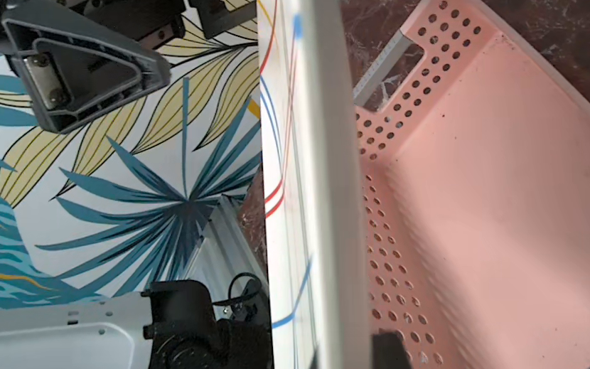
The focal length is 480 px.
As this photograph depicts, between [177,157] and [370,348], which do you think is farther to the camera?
[177,157]

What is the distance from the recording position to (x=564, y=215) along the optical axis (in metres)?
0.336

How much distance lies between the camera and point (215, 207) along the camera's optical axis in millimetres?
861

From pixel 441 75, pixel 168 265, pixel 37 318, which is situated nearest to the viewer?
pixel 441 75

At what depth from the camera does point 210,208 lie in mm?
863

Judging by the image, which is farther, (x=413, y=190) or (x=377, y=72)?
(x=413, y=190)

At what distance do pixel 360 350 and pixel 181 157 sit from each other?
0.756 metres

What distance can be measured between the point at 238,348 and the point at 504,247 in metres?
0.303

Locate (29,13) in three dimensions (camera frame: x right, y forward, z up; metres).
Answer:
(-0.126, 0.237, 0.078)

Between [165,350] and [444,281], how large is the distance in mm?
269

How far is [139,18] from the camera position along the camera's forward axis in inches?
12.24

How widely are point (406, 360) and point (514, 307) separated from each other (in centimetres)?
30.7

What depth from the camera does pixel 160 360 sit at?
511mm

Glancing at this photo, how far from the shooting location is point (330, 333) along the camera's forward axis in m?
0.077

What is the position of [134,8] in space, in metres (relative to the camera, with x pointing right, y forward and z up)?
(-0.101, 0.306, 0.106)

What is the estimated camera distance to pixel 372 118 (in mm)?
472

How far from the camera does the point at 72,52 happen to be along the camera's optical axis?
0.255 m

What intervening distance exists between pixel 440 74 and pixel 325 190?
409mm

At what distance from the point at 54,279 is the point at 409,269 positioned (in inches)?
23.56

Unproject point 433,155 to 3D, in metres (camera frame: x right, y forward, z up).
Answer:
(0.137, 0.462, 0.028)

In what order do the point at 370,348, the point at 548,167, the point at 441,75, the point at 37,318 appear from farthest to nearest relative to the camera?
the point at 37,318
the point at 441,75
the point at 548,167
the point at 370,348

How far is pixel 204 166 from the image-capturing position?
82.7 centimetres

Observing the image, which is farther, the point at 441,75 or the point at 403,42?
the point at 441,75
